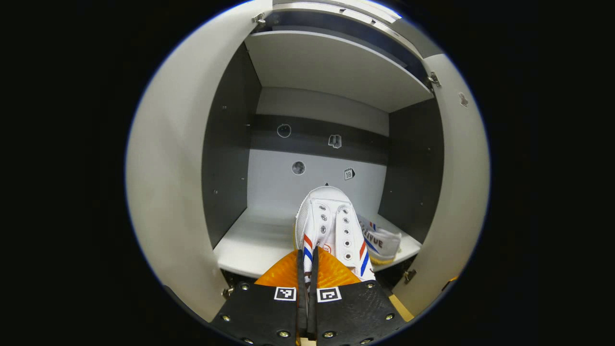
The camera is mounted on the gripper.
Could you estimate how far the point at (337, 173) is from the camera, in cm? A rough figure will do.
35 cm
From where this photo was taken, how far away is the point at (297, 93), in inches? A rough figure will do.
12 in
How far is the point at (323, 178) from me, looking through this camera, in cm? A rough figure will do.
34 cm
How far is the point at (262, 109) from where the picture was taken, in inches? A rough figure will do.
11 in
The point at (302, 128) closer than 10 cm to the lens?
no
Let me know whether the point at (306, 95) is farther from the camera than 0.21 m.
yes
